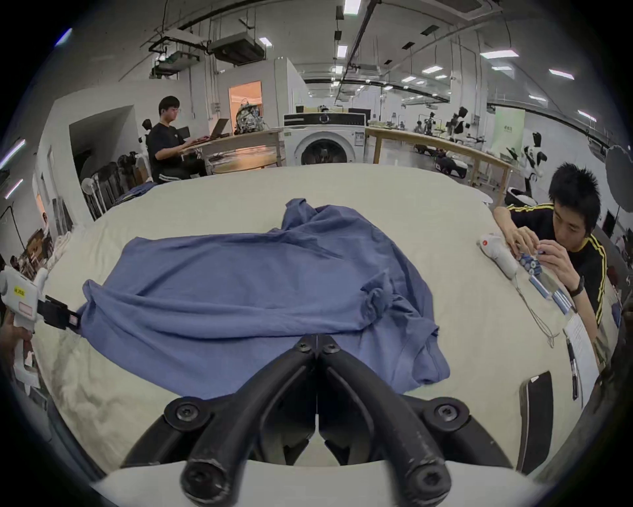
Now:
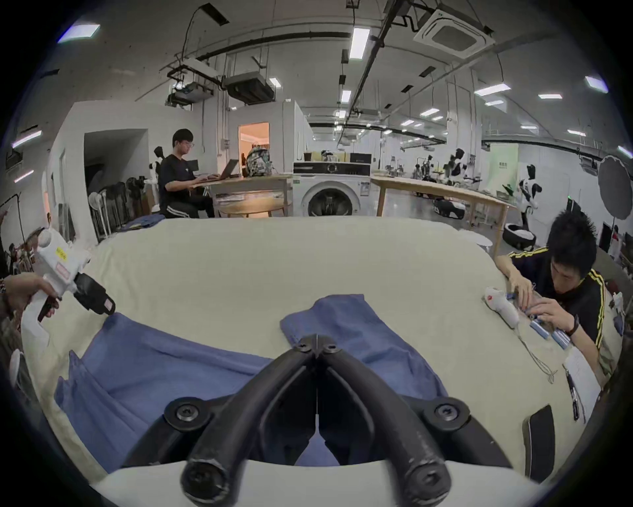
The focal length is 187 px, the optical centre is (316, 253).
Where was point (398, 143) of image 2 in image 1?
[399, 99]
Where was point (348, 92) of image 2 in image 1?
[344, 47]
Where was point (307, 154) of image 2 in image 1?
[299, 107]
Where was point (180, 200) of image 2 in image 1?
[172, 167]
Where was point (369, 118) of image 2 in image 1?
[367, 74]
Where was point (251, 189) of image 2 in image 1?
[243, 147]
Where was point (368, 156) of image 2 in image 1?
[367, 112]
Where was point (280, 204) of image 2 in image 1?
[273, 159]
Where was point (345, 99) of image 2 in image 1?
[341, 55]
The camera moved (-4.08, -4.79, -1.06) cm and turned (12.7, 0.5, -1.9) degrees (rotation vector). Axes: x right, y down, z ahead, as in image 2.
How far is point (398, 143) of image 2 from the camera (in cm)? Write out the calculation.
Match in image 1: (399, 99)
Lens distortion: too large to triangulate
Depth ≈ 655.4 cm
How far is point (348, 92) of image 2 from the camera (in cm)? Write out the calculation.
Match in image 1: (344, 47)
Lens distortion: too large to triangulate
Depth ≈ 483.3 cm
